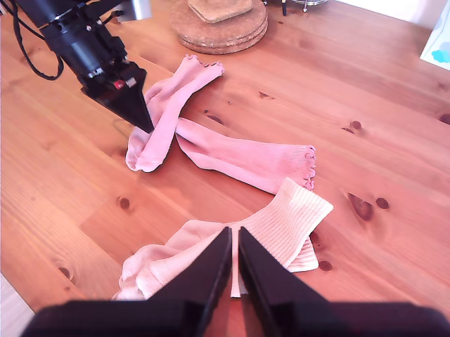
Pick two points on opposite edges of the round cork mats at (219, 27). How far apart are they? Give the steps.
Physical size ≈ 17.0 cm
Edge pixels: (173, 27), (266, 27)
Apparent size = 266 - 173 = 93 px
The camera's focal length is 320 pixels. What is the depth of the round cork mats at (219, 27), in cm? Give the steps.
Depth = focal length · physical size / apparent size = 320 · 17.0 / 93 = 58.5 cm
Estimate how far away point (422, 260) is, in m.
0.336
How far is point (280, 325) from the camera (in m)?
0.064
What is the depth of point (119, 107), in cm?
37.7
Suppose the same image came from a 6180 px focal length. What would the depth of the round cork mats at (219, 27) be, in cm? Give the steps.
Depth = focal length · physical size / apparent size = 6180 · 17.0 / 93 = 1129.7 cm
